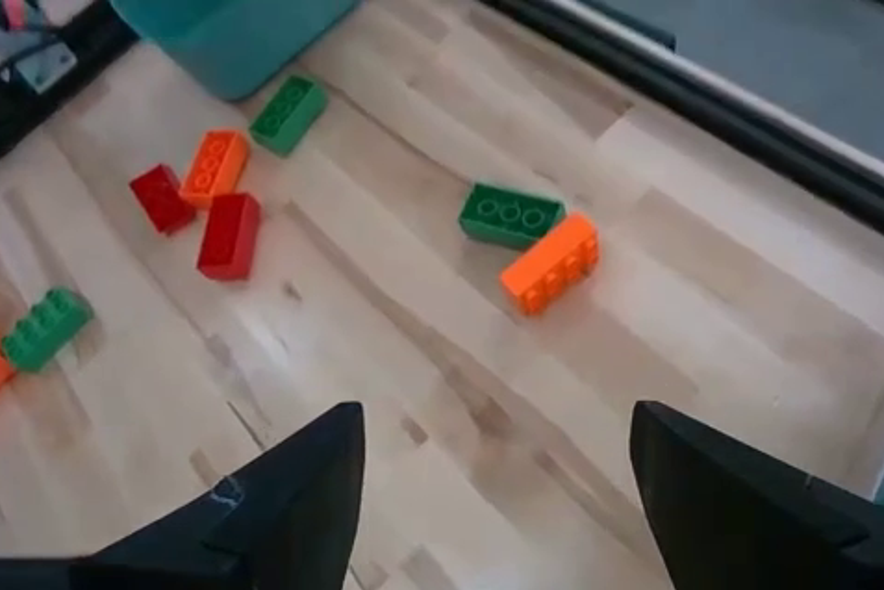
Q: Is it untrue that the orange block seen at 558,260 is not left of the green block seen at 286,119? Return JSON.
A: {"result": "no"}
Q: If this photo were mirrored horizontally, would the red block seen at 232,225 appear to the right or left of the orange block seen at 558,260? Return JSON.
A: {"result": "right"}
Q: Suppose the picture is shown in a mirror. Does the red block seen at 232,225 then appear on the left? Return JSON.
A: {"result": "no"}
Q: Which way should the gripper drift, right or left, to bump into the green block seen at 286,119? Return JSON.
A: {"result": "left"}
